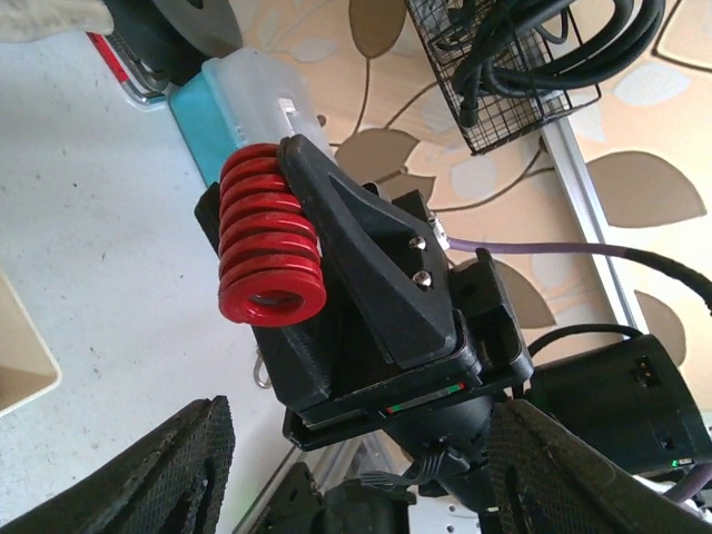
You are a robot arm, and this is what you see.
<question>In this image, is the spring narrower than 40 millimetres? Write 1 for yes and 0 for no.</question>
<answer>1</answer>
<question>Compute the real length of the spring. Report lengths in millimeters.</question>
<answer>roughly 56 millimetres</answer>
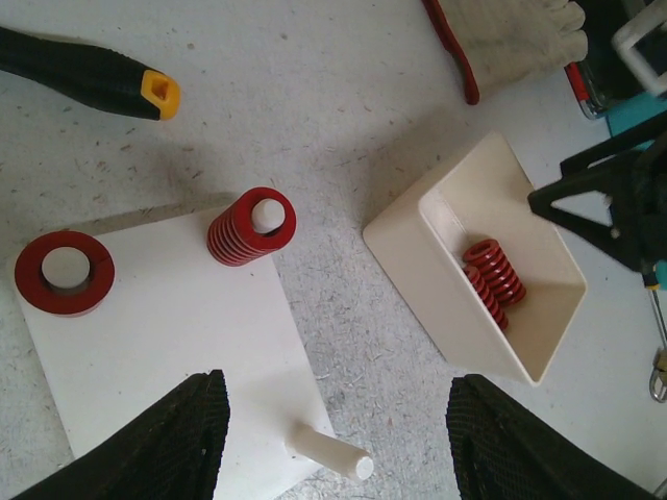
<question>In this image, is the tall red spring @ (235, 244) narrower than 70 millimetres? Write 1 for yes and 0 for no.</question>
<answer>1</answer>
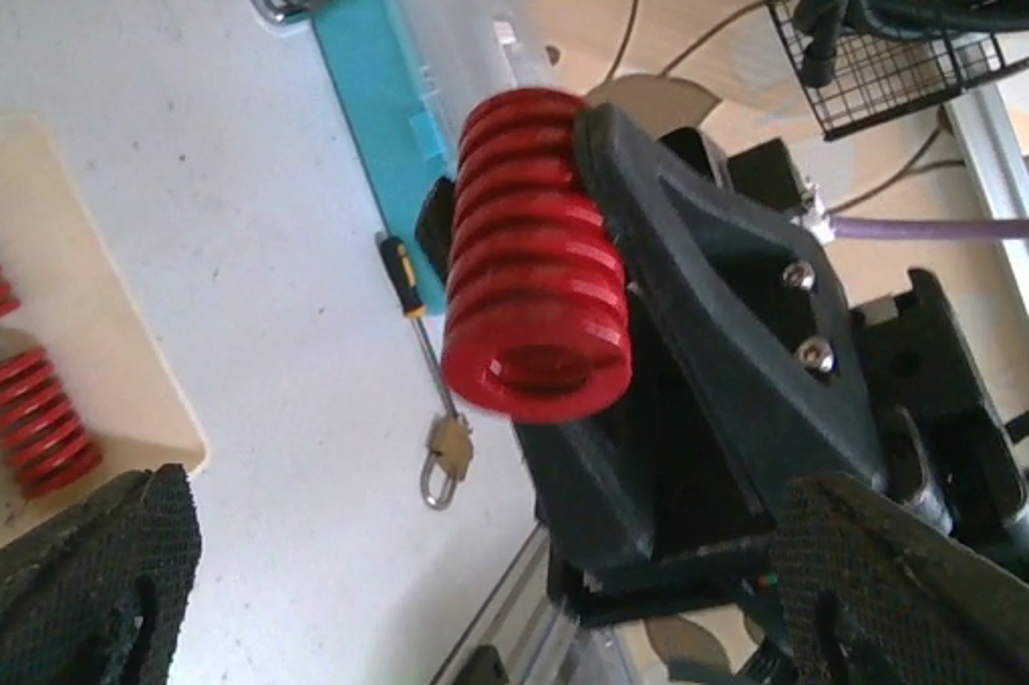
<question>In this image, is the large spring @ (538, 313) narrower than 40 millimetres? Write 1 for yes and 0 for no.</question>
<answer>1</answer>
